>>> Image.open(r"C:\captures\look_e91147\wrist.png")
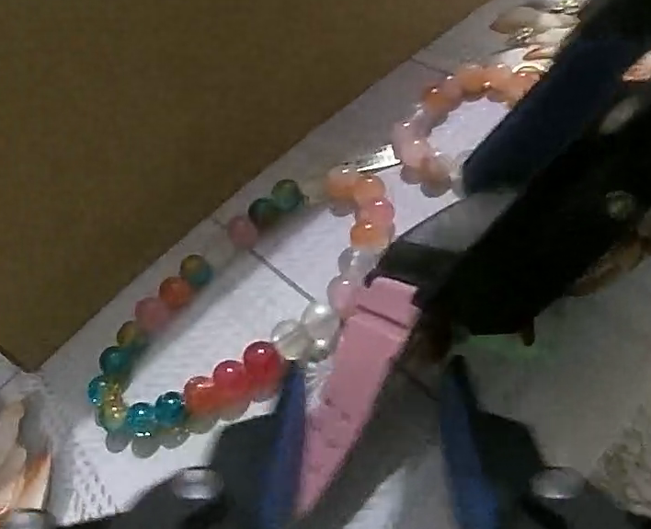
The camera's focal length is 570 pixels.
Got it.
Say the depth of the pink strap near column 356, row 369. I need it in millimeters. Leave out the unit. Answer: 110
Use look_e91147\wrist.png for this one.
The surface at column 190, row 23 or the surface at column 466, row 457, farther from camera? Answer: surface at column 190, row 23
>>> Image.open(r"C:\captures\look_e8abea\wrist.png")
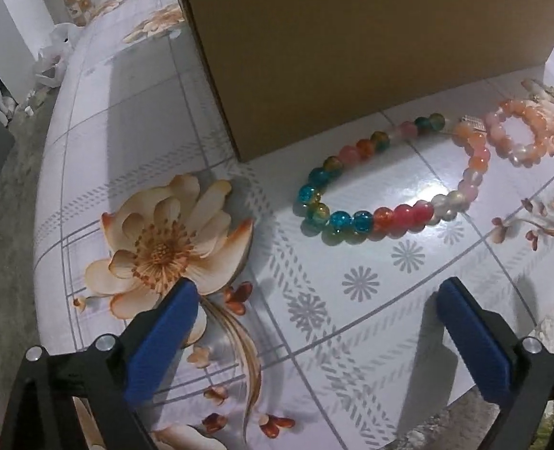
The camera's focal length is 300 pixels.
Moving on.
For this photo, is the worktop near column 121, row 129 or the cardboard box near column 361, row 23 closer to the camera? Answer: cardboard box
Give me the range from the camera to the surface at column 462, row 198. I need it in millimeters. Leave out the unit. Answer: 125
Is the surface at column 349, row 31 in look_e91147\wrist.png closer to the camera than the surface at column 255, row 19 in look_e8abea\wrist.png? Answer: Nope.
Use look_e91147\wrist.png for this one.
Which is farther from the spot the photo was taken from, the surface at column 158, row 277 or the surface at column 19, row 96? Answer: surface at column 158, row 277
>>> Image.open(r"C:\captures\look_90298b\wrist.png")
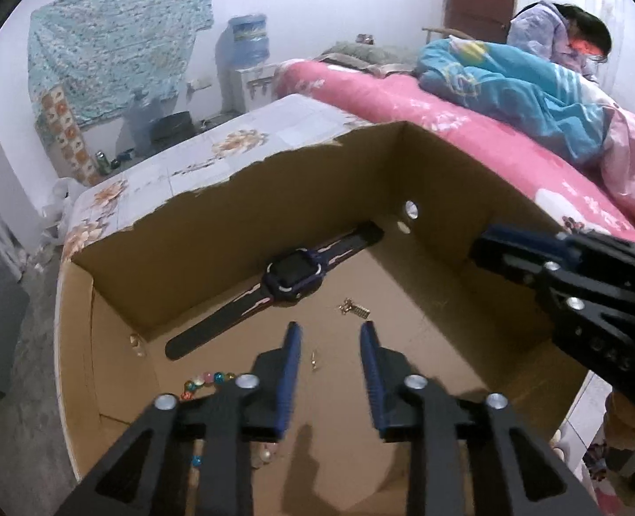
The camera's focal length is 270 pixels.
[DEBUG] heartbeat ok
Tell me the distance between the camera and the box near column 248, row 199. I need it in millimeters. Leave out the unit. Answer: 185
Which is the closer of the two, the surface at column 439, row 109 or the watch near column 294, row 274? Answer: watch near column 294, row 274
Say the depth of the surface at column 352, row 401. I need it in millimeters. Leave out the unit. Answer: 172
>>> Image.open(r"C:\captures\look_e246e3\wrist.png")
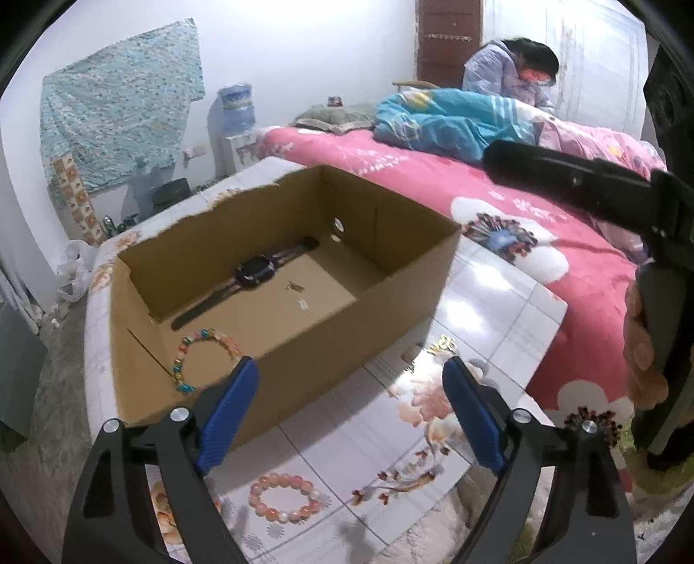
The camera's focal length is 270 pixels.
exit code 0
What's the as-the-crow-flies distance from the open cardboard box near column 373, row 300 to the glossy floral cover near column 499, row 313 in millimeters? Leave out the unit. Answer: 194
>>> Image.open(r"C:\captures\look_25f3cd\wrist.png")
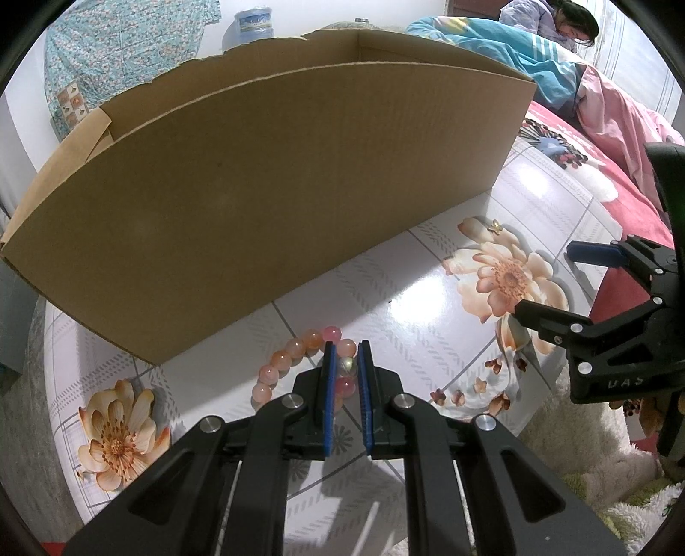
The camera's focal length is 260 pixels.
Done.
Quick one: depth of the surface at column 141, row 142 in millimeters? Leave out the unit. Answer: 42
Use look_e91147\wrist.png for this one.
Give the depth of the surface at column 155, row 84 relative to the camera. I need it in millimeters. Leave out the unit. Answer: 145
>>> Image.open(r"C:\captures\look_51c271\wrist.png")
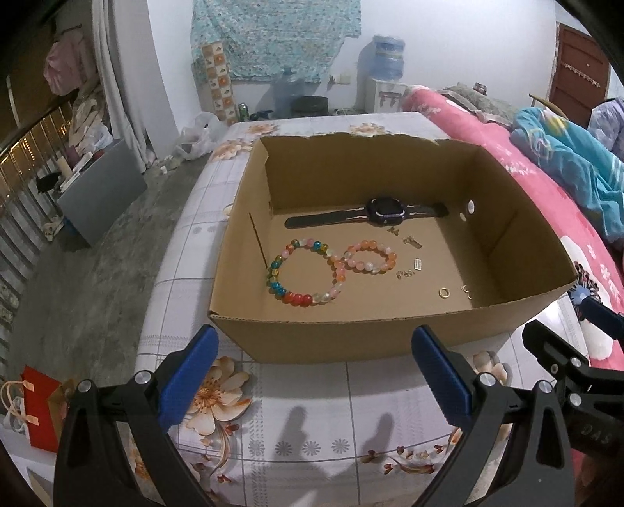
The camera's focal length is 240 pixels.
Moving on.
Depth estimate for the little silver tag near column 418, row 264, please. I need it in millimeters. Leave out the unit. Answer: 260
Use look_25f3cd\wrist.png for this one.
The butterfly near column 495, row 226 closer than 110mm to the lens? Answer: Nope.
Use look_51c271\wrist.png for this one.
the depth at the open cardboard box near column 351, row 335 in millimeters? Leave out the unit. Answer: 136
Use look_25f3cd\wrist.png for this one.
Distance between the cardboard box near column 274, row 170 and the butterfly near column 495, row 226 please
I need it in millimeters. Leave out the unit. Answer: 172
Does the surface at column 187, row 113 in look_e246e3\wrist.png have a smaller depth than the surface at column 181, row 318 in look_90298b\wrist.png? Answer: Nope.
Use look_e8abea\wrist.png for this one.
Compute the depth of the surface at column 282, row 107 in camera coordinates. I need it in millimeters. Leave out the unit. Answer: 126
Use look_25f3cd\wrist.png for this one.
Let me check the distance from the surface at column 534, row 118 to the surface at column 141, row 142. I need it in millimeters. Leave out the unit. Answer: 459
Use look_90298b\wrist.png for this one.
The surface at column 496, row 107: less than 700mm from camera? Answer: Yep.
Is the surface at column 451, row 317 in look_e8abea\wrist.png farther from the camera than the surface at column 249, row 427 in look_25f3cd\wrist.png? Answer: Yep.
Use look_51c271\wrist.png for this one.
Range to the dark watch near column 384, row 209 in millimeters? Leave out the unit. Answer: 298
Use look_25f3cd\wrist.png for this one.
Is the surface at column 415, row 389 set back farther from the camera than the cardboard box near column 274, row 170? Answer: Yep.
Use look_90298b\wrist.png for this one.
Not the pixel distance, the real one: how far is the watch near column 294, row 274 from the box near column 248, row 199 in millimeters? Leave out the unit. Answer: 75
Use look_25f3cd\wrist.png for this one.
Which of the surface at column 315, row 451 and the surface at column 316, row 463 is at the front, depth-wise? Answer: surface at column 315, row 451
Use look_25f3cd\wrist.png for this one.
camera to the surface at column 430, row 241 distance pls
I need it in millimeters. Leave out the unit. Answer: 166
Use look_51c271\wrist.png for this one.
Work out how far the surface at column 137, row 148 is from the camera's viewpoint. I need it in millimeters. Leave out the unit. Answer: 1203
